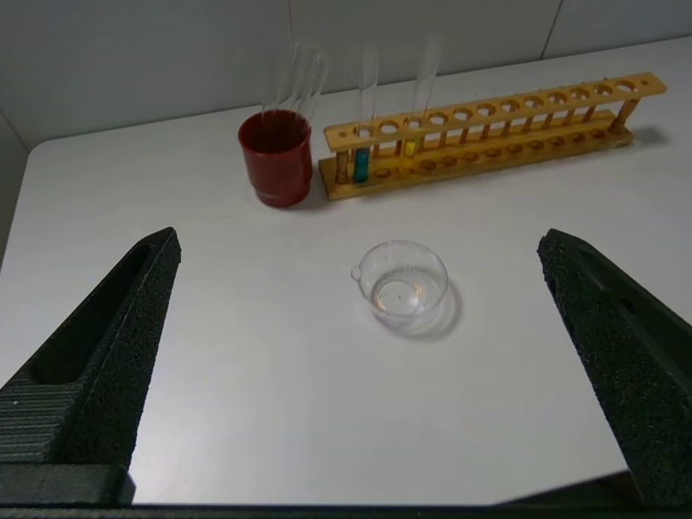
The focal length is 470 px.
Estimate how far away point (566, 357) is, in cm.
43.1
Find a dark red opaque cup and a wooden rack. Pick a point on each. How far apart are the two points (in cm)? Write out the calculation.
Dark red opaque cup: pixel (273, 134), depth: about 54.8 cm
Wooden rack: pixel (555, 125), depth: about 59.8 cm
Gap across the image: about 36.0 cm
Depth gap = 59.8 - 54.8 = 5.0 cm
Total distance = sqrt(gap across the image^2 + depth gap^2) = sqrt(36.0^2 + 5.0^2) = 36.3 cm
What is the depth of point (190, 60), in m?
0.629
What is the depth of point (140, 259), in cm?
10.5
